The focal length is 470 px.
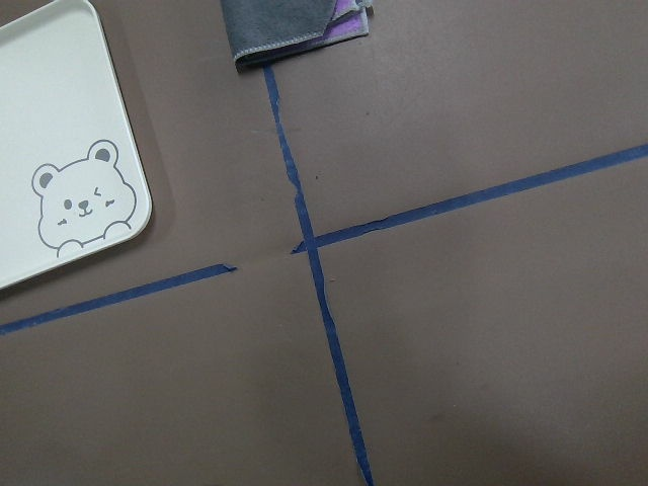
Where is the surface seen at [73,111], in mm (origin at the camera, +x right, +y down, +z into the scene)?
(-260, -134, 482)

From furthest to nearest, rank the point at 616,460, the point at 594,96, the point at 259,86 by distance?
the point at 259,86, the point at 594,96, the point at 616,460

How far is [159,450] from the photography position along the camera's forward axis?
1.434 feet

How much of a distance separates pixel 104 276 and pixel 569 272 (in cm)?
42.5

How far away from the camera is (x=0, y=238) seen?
19.12 inches

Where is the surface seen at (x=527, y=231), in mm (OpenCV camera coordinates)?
(170, -8, 394)

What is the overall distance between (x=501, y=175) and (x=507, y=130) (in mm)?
40

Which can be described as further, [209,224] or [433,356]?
[209,224]

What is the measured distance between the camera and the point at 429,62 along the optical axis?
0.42 meters

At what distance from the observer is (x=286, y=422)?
0.42 m

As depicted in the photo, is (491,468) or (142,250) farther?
(142,250)

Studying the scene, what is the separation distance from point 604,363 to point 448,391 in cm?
12.6

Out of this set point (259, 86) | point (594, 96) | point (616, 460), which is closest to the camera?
point (616, 460)

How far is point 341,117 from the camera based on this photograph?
1.414 feet

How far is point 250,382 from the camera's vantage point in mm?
427

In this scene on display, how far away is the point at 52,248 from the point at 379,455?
0.37 m

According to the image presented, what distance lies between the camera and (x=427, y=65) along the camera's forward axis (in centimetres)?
42.1

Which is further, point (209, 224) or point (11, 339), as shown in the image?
point (11, 339)

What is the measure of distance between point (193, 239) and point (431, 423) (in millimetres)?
271

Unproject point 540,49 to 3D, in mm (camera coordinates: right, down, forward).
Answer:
(186, -166, 404)

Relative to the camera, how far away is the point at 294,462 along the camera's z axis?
41.3 cm

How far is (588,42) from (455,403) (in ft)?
1.07

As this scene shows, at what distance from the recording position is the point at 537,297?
0.39 metres
